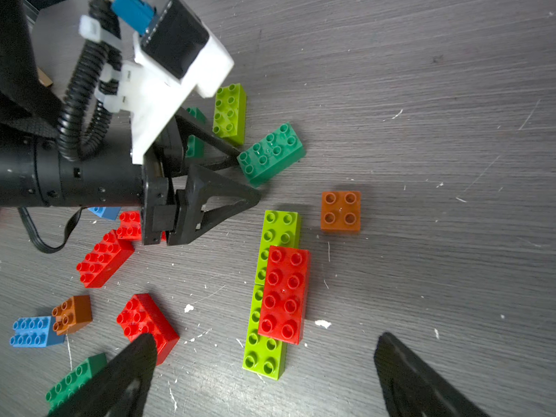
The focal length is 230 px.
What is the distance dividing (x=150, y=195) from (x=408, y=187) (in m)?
0.20

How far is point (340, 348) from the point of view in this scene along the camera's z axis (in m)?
0.19

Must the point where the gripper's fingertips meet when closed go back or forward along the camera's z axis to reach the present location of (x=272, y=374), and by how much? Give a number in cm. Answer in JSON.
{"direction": "forward", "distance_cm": 8.8}

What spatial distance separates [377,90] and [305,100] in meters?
0.07

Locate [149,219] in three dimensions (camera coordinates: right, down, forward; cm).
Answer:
(-9.0, 0.7, 15.9)

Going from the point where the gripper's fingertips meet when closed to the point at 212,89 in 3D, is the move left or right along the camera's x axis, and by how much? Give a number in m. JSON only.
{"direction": "left", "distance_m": 0.039}

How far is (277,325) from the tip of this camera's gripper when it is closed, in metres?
0.08

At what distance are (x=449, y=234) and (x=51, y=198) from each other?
28.3cm

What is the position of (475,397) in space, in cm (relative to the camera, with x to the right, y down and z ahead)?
(13.1, 11.7, 15.9)

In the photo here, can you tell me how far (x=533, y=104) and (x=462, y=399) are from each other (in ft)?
0.77

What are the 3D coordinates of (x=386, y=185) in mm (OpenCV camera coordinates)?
(96, -19, 211)

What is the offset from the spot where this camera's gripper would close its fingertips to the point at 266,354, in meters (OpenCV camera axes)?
(-0.007, 0.060, 0.094)

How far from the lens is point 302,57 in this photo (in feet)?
0.91

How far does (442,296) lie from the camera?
178 mm

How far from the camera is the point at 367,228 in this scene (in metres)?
0.21

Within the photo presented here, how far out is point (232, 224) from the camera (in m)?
0.25

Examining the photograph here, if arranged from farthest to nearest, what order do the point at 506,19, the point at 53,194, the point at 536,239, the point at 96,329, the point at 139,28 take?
the point at 96,329 > the point at 506,19 > the point at 536,239 > the point at 53,194 > the point at 139,28

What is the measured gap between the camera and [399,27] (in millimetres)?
248

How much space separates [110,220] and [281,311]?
27.6cm

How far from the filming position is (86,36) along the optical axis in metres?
0.11

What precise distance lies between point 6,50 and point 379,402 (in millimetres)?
292

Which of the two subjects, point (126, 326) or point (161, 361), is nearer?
point (161, 361)

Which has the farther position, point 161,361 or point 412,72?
point 412,72

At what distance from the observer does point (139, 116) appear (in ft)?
0.50

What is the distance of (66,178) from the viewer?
0.467 ft

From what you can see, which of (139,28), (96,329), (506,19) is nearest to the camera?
(139,28)

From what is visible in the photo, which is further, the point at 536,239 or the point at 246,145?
the point at 246,145
